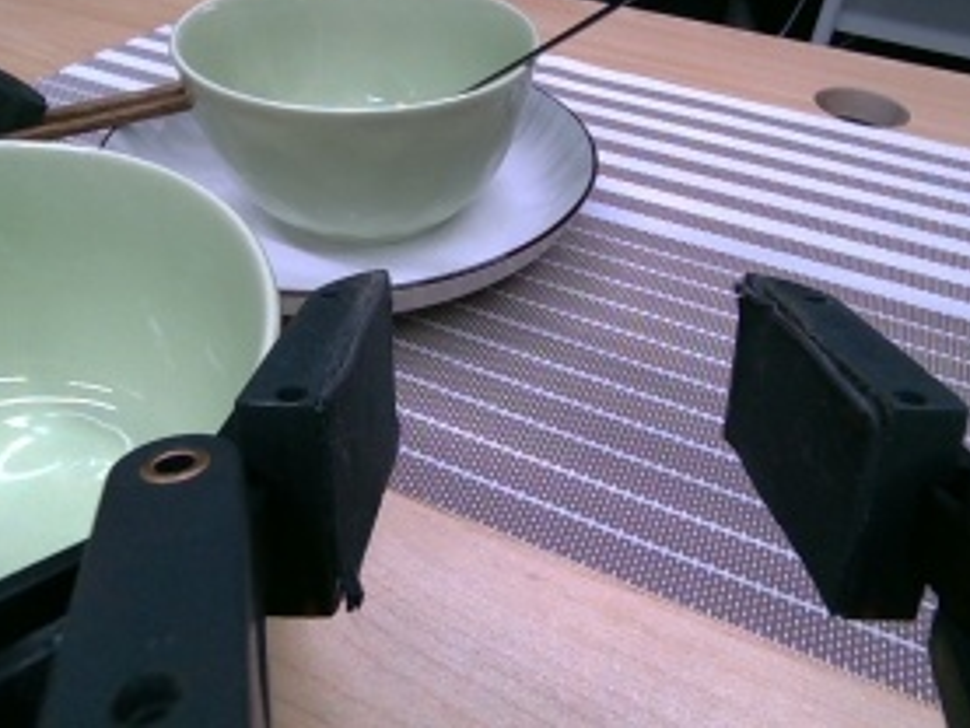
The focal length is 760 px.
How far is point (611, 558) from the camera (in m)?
0.189
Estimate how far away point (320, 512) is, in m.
0.070
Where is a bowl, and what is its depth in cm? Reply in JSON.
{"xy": [330, 64], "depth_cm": 30.7}
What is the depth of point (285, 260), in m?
0.264
